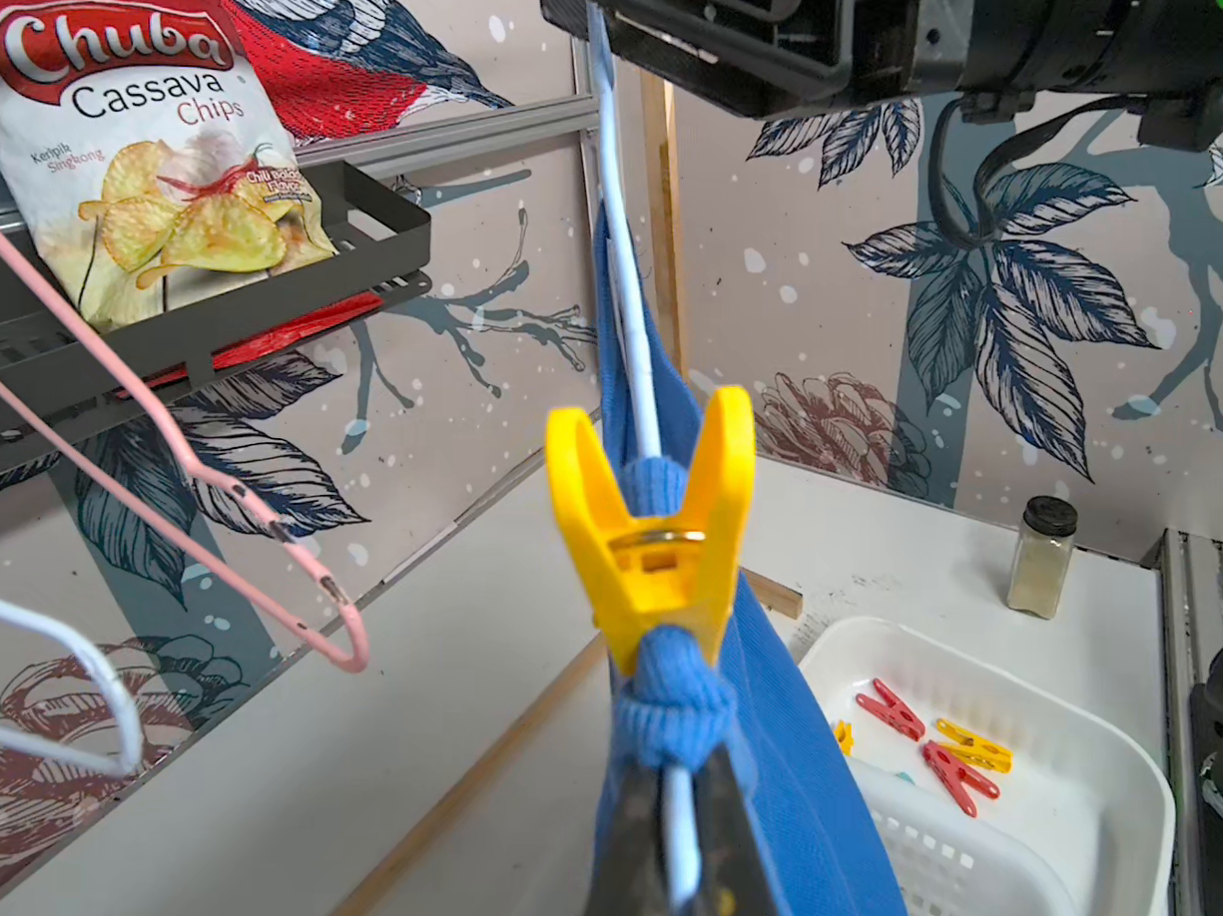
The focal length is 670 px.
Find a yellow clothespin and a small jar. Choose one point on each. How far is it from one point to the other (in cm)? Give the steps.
Yellow clothespin: pixel (981, 752), depth ≈ 52.7 cm
Small jar: pixel (1048, 528), depth ≈ 61.3 cm
Difference in the image plane ≈ 18.0 cm
Depth difference = 61.3 − 52.7 = 8.6 cm
Straight-line distance = √(difference in the image plane² + depth difference²) = √(18.0² + 8.6²) = 19.9 cm
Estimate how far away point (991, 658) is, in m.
0.617
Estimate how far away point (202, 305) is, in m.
0.407
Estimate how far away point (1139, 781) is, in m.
0.458
